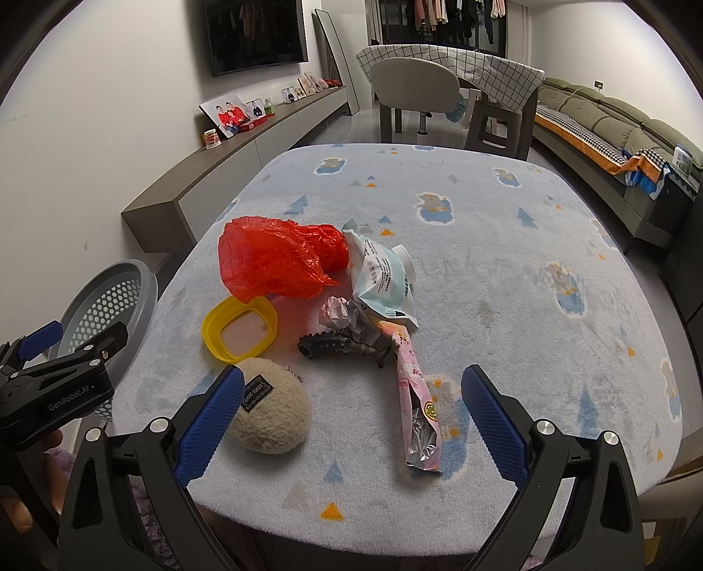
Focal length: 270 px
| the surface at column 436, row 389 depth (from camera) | 19.7 cm. |
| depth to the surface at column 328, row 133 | 207.5 cm. |
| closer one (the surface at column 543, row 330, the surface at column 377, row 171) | The surface at column 543, row 330. |
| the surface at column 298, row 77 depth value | 173.9 cm. |
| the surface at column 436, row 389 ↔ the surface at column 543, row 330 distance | 13.1 cm. |
